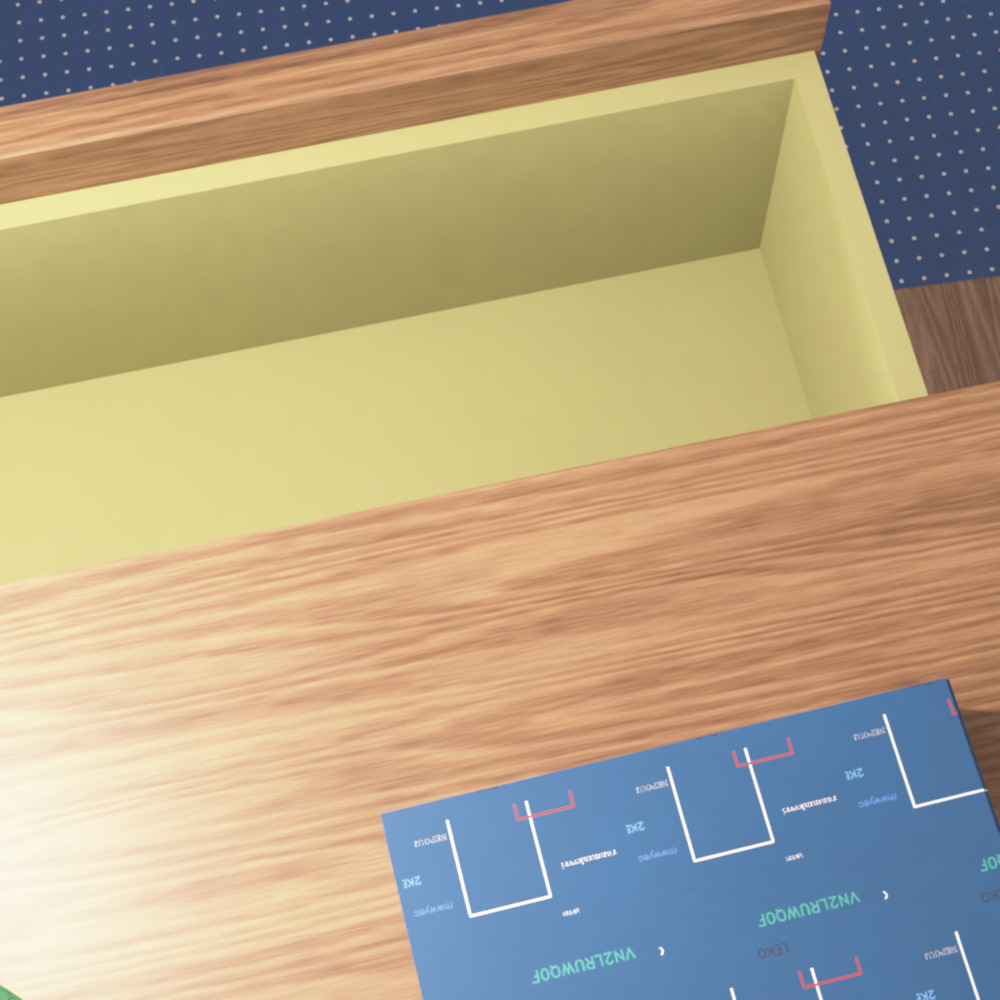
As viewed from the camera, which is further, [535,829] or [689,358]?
[689,358]

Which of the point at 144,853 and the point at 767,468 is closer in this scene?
the point at 144,853

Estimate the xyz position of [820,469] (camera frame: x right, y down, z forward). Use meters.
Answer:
(0.079, -0.008, 0.543)

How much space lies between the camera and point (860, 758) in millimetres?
490

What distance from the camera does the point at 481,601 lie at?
1.737 feet

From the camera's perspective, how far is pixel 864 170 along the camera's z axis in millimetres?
2244

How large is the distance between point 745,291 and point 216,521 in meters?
0.19

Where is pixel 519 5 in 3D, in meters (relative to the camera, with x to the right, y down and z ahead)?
(0.021, -0.524, 2.326)

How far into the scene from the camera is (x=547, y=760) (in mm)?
514

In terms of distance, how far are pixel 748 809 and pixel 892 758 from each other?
0.114 feet

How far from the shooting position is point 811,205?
643 mm

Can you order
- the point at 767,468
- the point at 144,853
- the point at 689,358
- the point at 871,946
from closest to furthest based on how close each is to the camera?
the point at 871,946, the point at 144,853, the point at 767,468, the point at 689,358

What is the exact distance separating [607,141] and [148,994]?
0.28m

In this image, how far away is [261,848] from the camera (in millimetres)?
506

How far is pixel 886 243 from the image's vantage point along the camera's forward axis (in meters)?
2.21

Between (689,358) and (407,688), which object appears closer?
(407,688)

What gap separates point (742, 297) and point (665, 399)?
45mm

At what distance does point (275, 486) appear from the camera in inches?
27.15

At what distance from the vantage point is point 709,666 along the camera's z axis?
523mm

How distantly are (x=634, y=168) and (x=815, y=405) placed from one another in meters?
0.10

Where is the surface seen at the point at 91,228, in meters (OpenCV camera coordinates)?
(-0.116, -0.077, 0.624)

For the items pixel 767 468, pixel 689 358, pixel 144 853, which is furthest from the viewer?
pixel 689 358

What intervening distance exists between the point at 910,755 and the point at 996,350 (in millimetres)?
734
